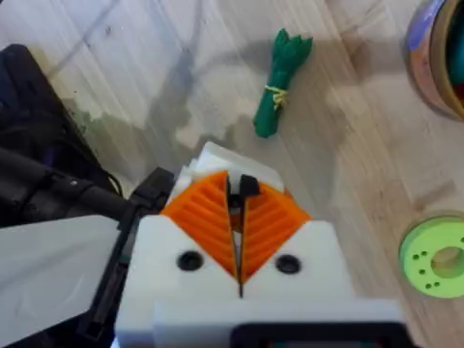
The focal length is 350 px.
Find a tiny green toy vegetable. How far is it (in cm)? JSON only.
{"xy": [278, 81], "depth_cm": 33.2}
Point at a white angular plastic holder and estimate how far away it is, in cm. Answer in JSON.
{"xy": [228, 159], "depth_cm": 20.1}
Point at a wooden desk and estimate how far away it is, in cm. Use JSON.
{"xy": [363, 174], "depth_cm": 36.9}
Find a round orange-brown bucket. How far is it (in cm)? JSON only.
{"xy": [444, 80], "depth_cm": 24.5}
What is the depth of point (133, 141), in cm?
38.9
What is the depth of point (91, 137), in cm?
39.3
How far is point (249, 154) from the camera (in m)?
0.377
